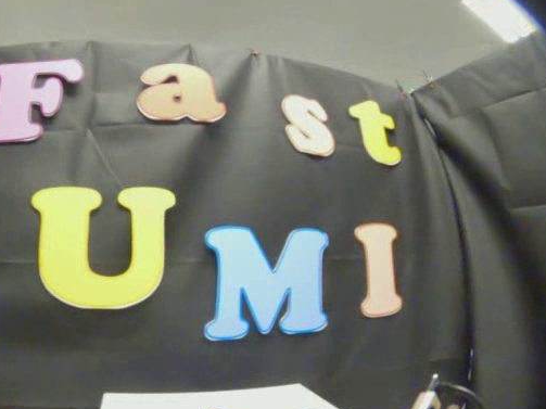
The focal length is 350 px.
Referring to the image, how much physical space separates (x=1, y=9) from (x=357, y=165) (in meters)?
2.44

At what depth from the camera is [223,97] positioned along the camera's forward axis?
1048 millimetres

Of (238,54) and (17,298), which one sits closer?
(17,298)

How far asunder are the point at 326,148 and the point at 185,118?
0.46 meters

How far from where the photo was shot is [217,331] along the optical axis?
78.8 centimetres

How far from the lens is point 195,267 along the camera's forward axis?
32.13 inches

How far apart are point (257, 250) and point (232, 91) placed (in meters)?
0.57

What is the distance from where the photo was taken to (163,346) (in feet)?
2.34

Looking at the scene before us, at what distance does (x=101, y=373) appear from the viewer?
2.032 feet

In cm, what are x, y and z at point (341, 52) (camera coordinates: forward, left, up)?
(245.2, -66.9, 130.5)

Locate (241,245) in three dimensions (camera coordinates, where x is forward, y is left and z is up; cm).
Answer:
(88.9, 8.1, -11.9)

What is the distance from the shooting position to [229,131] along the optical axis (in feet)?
3.28

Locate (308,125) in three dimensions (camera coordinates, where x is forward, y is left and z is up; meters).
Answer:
(1.141, -0.137, 0.293)

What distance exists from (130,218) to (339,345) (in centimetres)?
70.8

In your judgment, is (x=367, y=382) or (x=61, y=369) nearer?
(x=61, y=369)

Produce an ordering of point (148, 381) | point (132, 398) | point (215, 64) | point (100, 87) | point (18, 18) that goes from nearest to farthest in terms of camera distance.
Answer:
1. point (132, 398)
2. point (148, 381)
3. point (100, 87)
4. point (215, 64)
5. point (18, 18)

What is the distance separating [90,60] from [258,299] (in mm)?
952

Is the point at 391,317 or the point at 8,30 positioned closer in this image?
the point at 391,317

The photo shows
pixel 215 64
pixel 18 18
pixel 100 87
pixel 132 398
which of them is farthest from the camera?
pixel 18 18

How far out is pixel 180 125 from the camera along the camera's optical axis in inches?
37.18

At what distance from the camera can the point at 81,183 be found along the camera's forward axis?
76.7 cm

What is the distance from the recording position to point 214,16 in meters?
2.11

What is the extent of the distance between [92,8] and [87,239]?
208.0 centimetres
